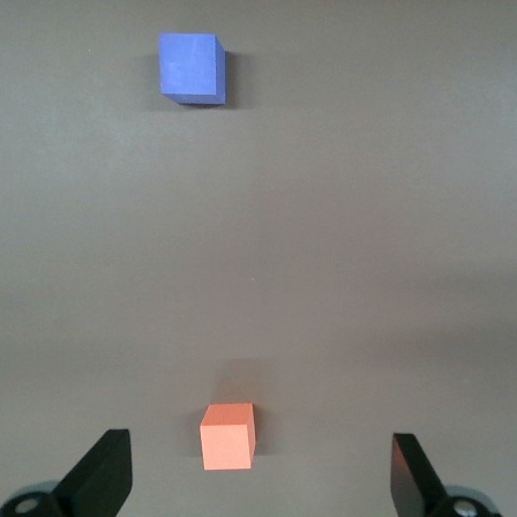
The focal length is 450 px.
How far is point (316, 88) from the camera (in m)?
0.528
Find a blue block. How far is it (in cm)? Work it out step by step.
Location: (190, 58)
Endpoints: (159, 69), (224, 69)
Size in pixels = 224 − 159 = 65 px
Real size ≈ 6.9 cm
Distance = focal length × real size / size in pixels = 450 × 6.9 / 65 = 47.8 cm
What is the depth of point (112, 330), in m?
0.595
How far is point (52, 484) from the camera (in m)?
0.641
